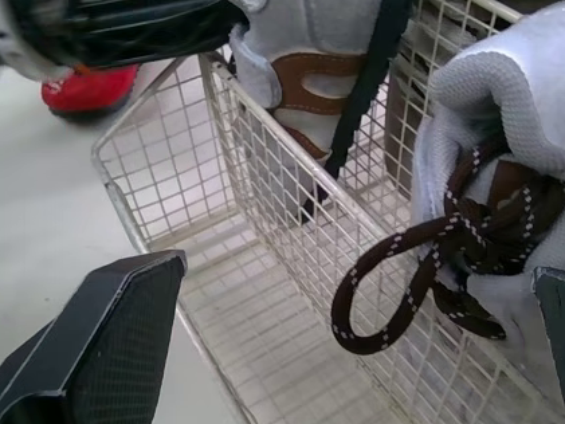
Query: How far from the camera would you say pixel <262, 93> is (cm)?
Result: About 22.6 cm.
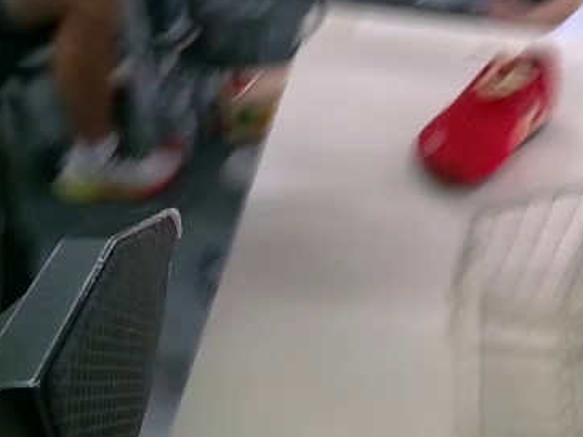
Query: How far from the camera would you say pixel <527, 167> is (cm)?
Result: About 49.0 cm.
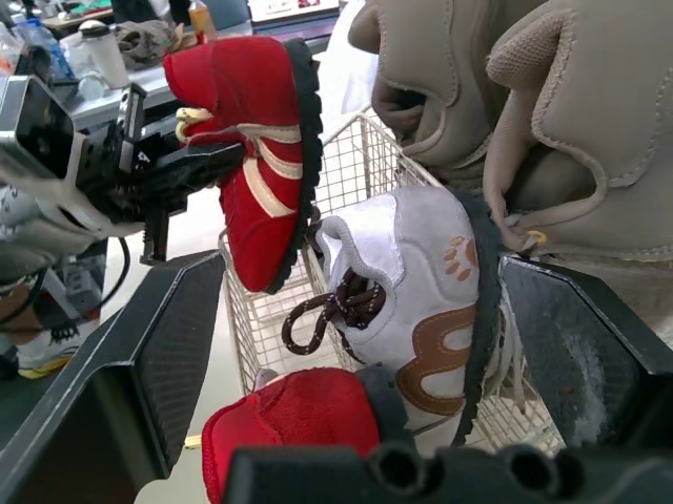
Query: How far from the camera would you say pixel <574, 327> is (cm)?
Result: About 7.3 cm.
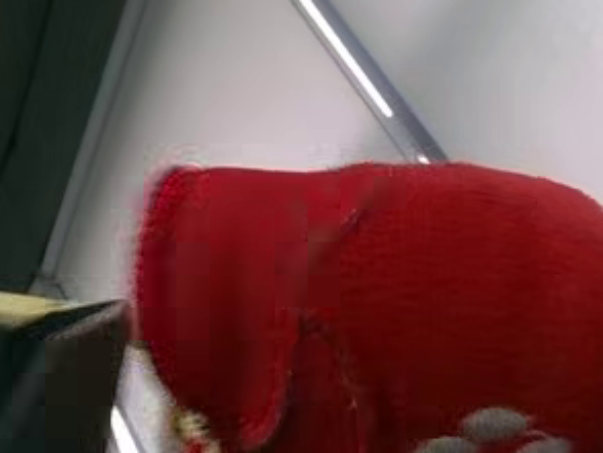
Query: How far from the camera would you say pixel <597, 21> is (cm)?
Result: About 71.7 cm.
